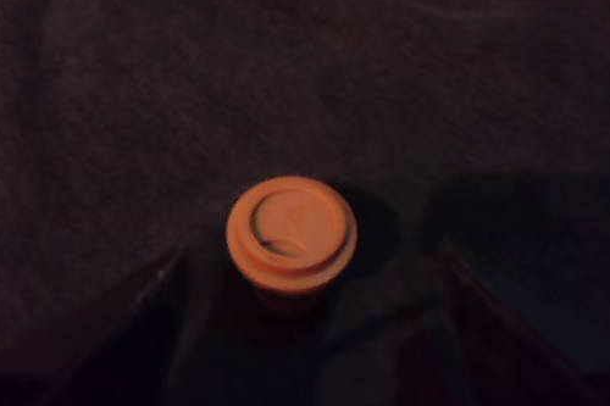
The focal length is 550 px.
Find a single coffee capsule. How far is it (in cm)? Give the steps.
Position in the image: (289, 237)
Endpoints: (226, 236), (356, 236)
Size in the image = 356 − 226 = 130 px
Physical size ≈ 2.9 cm
Depth = focal length × physical size ÷ size in the image = 550 × 2.9 ÷ 130 = 12.3 cm
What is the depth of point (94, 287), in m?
0.155
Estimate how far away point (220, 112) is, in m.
0.200
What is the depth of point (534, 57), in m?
0.220
